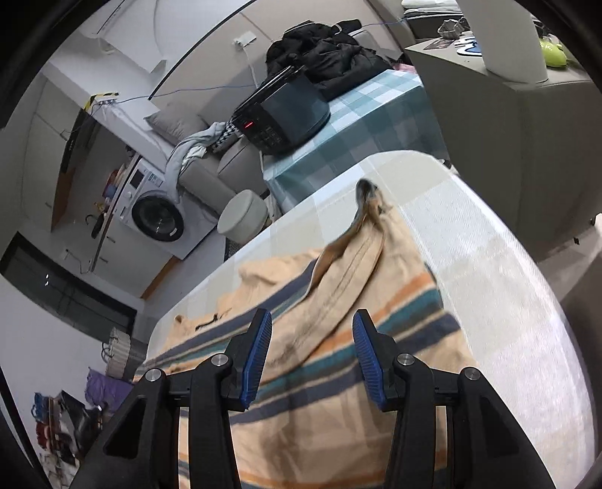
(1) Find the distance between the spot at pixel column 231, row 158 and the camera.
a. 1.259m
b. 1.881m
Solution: a. 1.259m
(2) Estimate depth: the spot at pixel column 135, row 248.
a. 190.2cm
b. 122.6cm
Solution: a. 190.2cm
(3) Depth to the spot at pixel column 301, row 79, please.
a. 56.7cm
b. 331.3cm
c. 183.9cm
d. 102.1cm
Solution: a. 56.7cm
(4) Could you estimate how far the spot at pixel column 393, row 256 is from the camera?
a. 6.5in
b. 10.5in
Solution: a. 6.5in
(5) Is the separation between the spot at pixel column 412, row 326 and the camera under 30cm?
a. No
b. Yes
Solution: b. Yes
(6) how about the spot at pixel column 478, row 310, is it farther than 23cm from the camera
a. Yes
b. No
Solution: b. No
